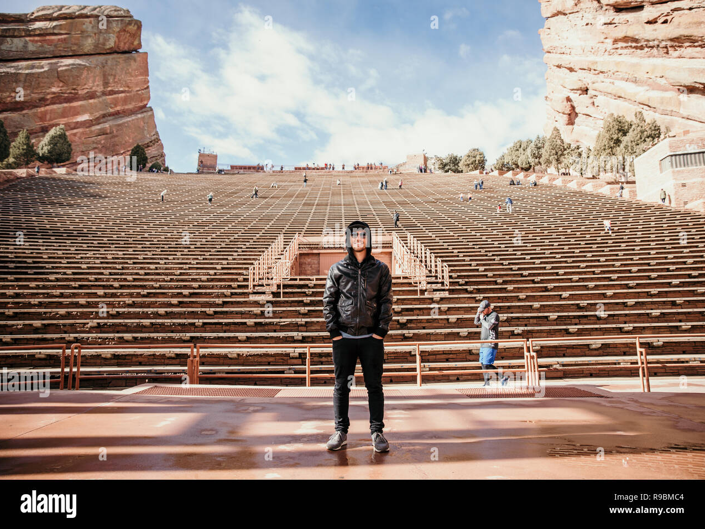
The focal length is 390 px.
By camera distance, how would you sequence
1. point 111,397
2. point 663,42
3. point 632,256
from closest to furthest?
point 111,397 → point 632,256 → point 663,42

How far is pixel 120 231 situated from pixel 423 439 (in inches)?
914

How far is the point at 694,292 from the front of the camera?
39.6 ft

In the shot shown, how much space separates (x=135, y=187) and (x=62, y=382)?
36.8m

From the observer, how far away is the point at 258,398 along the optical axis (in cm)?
557

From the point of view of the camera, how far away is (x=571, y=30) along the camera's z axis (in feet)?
221

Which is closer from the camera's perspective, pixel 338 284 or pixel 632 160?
pixel 338 284

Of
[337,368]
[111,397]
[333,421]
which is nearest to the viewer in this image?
[337,368]

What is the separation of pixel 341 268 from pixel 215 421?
218 centimetres

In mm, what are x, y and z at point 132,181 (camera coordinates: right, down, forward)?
(-23195, -8733, 41606)

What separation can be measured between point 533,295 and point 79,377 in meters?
12.0

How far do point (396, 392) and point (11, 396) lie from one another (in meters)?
5.43

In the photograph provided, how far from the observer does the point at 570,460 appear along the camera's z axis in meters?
2.97

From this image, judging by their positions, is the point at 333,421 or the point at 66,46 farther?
the point at 66,46

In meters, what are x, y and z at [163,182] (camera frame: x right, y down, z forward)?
(-20.82, -8.98, 43.36)

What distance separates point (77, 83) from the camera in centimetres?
7621

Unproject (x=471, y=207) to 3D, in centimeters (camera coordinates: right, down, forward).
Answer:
(908, -435, 2998)

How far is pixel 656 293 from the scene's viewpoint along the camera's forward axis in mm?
12054

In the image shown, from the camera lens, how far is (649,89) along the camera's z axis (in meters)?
53.6

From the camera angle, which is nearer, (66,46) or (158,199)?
(158,199)

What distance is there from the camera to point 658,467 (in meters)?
2.79

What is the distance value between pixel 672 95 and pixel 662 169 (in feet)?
118

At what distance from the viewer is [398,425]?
408cm
